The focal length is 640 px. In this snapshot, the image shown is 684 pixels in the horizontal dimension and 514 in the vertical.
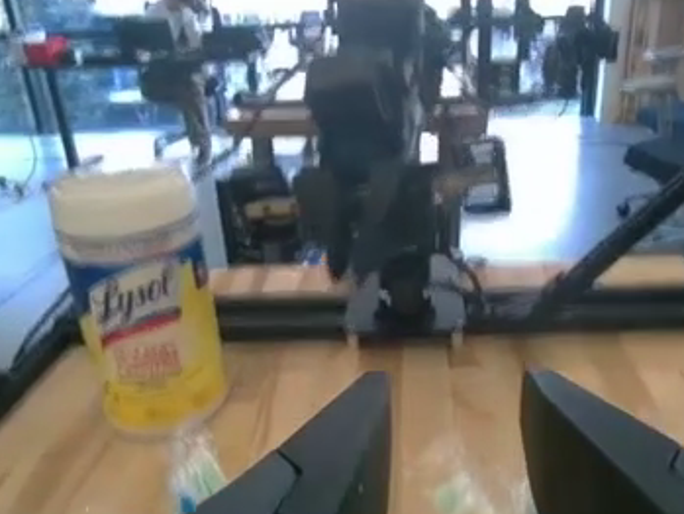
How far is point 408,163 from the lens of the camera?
40.2 centimetres

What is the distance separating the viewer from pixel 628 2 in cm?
411.3

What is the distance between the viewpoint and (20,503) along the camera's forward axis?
0.49 metres

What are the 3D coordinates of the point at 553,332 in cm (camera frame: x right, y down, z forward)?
(22.5, 8.0, 65.3)

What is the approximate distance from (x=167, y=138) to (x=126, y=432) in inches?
162.95

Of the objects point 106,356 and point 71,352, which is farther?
point 71,352

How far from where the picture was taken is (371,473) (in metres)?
0.08

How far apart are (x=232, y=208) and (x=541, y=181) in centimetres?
192.5

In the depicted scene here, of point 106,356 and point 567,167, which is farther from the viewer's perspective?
point 567,167

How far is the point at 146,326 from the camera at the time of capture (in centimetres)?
51.4

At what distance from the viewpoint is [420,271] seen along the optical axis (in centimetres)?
64.6

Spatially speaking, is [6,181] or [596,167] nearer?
[596,167]

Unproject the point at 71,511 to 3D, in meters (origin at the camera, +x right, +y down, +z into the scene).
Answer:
(-0.198, 0.188, 0.483)

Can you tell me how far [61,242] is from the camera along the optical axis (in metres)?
0.50

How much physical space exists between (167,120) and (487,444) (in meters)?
4.34

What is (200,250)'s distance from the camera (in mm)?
539

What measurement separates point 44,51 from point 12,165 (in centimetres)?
98.4

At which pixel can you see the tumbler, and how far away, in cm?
(459, 505), 44.7 cm
